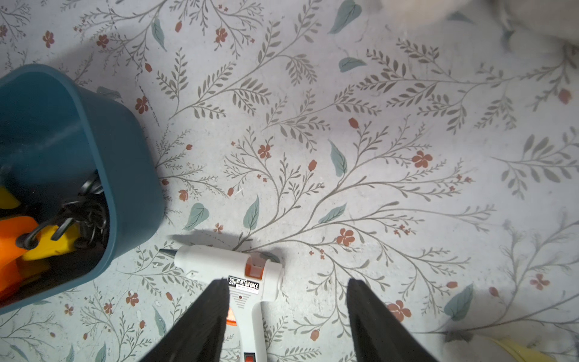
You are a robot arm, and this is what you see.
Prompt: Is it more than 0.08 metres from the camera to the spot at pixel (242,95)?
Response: Yep.

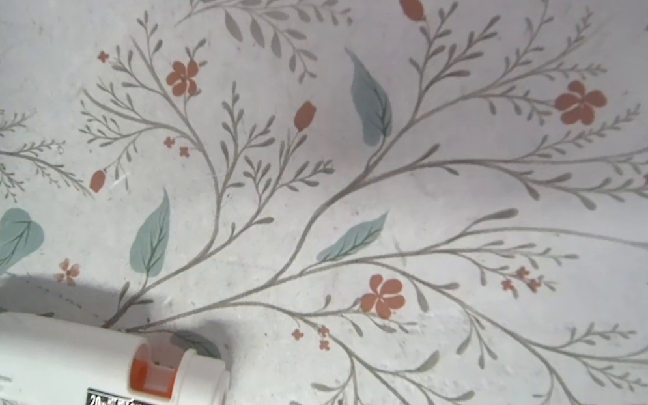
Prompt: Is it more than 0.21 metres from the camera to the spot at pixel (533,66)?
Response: Nope.

